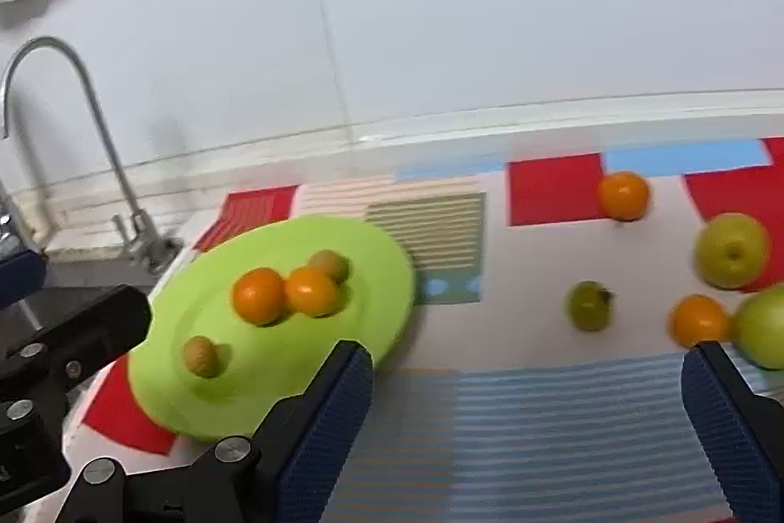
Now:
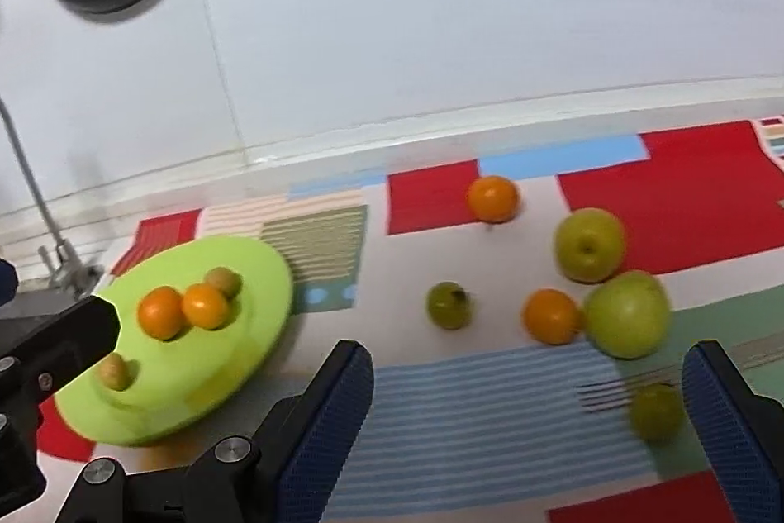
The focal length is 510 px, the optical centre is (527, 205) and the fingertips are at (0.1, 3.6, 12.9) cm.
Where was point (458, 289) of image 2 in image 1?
[602, 289]
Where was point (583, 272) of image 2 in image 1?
[727, 278]
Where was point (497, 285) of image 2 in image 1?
[636, 286]
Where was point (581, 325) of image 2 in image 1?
[731, 333]
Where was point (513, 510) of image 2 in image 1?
out of view
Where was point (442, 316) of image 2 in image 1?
[584, 316]
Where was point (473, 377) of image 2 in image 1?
[616, 383]
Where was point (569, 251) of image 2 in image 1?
[714, 256]
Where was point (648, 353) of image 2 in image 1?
out of view
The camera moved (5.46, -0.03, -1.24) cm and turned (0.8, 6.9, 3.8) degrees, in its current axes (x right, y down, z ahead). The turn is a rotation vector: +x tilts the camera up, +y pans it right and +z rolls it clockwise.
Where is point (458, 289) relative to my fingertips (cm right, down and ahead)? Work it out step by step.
In image 1: (602, 289)
Lens distortion: small
Corrected for the turn = (602, 289) rotated by (-0.8, -6.9, -3.8) degrees = (546, 292)
Disparity in x = 546 - 458 = 88 px
Pixels from centre = 546 - 527 = 19 px
Depth = (focal length × move right - pixels from centre × move ahead) / disparity = (510 × 5.46 - 19 × (-1.24)) / 88 = (2784.6 - (-23.56)) / 88 = 2808.16 / 88 = 31.9 cm
Right of the camera = (x - centre x) × depth / focal length = (458 - 527) × 31.9 / 510 = -4.3 cm
Down from the camera = (y - centre y) × depth / focal length = (289 - 205) × 31.9 / 510 = 5.3 cm
Offset = (right, down, depth) - fingertips = (-4.3, 5.3, 31.9) - (0.1, 3.6, 12.9) = (-4.4, 1.7, 19.0) cm
Between the fingers? no
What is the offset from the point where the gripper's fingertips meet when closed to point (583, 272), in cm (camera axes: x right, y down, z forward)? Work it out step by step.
In image 1: (727, 278)
Lens distortion: too large to triangulate
Depth ≈ 33.0 cm
Right of the camera = (x - centre x) × depth / focal length = (583 - 527) × 33.0 / 510 = 3.6 cm
Down from the camera = (y - centre y) × depth / focal length = (272 - 205) × 33.0 / 510 = 4.3 cm
Offset = (right, down, depth) - fingertips = (3.6, 4.3, 33.0) - (0.1, 3.6, 12.9) = (3.5, 0.7, 20.1) cm
Between the fingers? no
